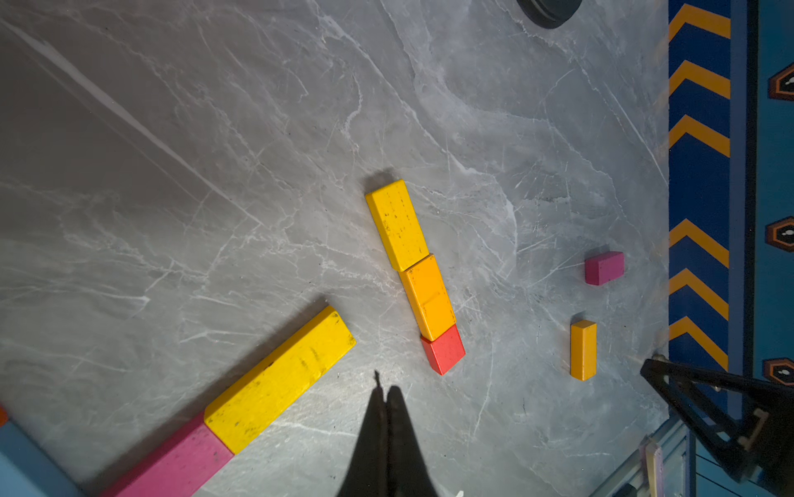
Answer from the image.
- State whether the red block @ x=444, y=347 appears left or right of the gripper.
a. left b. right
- b. right
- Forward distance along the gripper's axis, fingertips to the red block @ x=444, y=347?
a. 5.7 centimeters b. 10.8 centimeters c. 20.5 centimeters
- b. 10.8 centimeters
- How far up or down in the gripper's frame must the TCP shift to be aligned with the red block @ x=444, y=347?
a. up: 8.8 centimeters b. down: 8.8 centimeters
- b. down: 8.8 centimeters
